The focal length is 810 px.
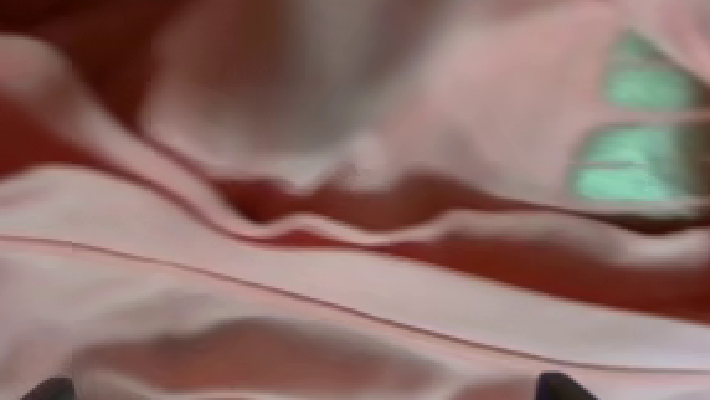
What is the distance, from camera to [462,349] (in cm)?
16.7

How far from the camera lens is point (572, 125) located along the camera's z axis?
0.491ft

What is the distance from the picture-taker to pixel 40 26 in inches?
4.54

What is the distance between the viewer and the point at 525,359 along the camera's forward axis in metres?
0.17

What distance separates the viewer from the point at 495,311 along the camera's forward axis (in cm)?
16.1

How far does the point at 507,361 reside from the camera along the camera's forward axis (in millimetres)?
171

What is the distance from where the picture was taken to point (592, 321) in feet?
0.55
